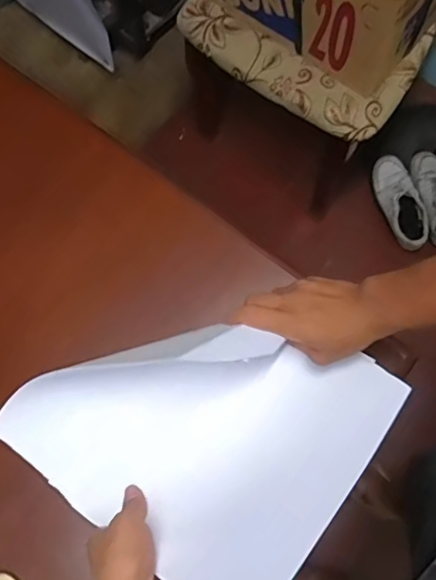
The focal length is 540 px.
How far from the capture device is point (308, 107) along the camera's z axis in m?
1.025

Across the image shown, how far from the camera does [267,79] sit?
1045 millimetres

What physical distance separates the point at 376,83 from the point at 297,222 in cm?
57.7

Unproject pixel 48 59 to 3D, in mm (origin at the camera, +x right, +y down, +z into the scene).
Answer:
(-487, -669, 1584)

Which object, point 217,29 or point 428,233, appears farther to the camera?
point 428,233

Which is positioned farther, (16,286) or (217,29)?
(217,29)

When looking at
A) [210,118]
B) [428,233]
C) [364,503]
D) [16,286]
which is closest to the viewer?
[16,286]

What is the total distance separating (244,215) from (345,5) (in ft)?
2.496

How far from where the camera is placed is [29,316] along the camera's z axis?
2.082ft

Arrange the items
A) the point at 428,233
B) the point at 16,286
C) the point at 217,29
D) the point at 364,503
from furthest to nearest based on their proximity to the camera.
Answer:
the point at 428,233 → the point at 364,503 → the point at 217,29 → the point at 16,286

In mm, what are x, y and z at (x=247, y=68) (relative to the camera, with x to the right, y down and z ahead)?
(60, -438, 1049)

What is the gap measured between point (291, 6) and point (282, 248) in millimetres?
739

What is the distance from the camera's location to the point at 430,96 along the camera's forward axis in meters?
1.619

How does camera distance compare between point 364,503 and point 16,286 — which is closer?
point 16,286

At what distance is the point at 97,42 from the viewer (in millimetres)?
1420

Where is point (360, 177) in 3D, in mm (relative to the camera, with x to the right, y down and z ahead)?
(373, -296, 1377)

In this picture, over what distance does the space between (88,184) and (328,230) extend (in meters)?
0.976

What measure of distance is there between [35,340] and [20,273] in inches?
3.15

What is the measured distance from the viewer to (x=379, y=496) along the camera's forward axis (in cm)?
118.8

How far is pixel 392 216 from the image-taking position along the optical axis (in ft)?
4.460

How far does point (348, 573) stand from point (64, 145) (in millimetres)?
1030

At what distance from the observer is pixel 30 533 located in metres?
0.568

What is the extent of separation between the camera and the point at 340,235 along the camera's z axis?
1.491 meters
